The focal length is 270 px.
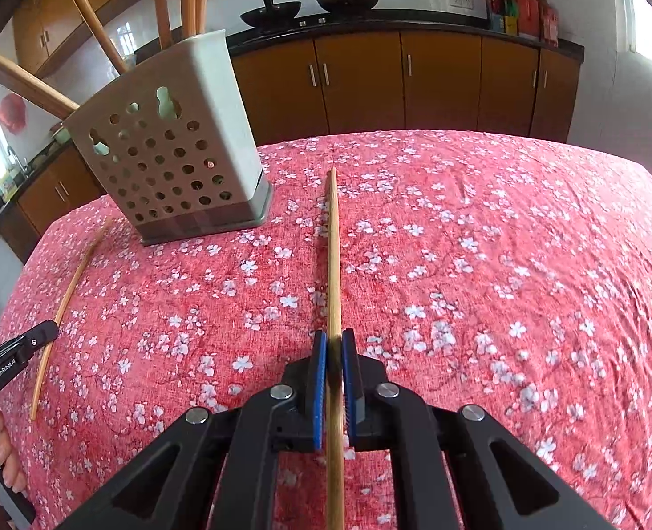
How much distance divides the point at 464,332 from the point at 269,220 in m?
0.155

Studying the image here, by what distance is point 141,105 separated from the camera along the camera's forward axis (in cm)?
11.8

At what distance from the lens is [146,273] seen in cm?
19.1

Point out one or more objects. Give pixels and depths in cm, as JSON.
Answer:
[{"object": "cabinets", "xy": [397, 86], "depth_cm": 104.7}, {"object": "darker chopstick", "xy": [333, 265], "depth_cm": 15.6}, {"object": "perforated utensil holder", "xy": [174, 157], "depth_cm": 15.3}]

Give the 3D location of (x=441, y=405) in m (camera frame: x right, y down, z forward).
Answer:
(0.051, 0.063, 0.103)

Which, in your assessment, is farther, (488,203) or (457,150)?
(457,150)

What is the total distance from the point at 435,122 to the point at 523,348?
139.3 centimetres

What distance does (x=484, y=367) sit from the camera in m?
0.110

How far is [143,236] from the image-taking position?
0.697 ft

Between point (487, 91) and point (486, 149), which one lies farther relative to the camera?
point (487, 91)

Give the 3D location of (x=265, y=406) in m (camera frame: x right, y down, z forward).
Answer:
(-0.018, 0.041, 0.071)

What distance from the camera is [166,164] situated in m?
0.156

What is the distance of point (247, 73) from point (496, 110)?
1.253 meters

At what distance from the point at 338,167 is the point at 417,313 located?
15.9 centimetres

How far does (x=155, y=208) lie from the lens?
0.614ft

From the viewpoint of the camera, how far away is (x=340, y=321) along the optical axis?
0.134 m

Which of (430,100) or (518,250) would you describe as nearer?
(518,250)

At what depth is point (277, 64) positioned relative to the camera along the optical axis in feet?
3.138
